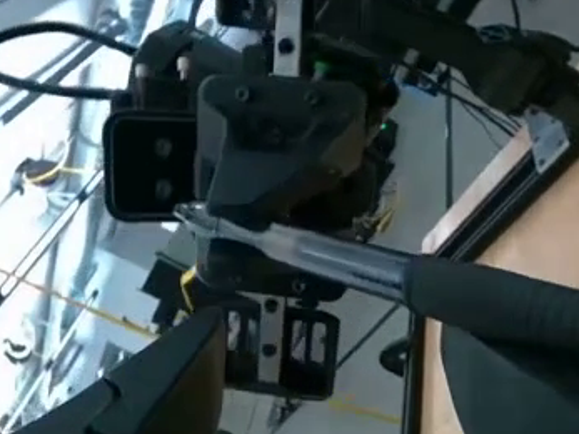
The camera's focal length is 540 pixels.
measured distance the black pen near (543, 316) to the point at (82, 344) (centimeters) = 483.9
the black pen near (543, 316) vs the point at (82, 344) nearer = black pen near (543, 316)
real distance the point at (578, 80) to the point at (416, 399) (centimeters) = 44.1
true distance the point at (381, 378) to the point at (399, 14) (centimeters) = 280.8
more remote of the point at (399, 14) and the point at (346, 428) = point at (346, 428)
